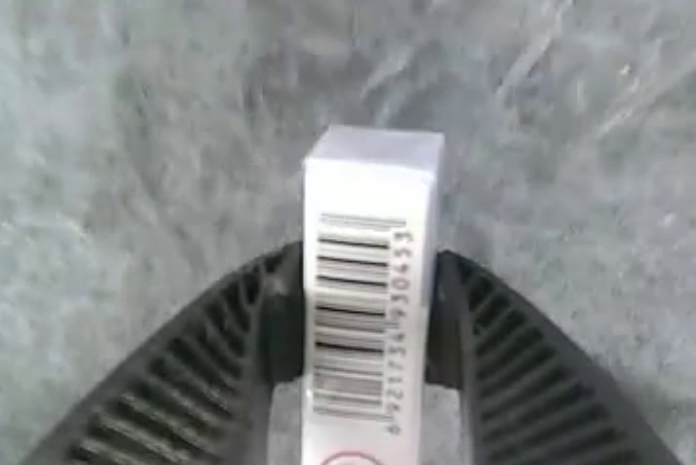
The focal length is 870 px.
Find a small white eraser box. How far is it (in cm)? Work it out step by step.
Location: (368, 248)
Opposite edges: (304, 349), (424, 357)
Size in the image = √((424 - 304)² + (357 - 349)²) = 120 px
Physical size ≈ 1.7 cm
Distance = focal length × physical size / size in the image = 870 × 1.7 / 120 = 12.3 cm
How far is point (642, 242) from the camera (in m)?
0.26
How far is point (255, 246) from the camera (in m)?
0.27
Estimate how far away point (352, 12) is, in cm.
26.7
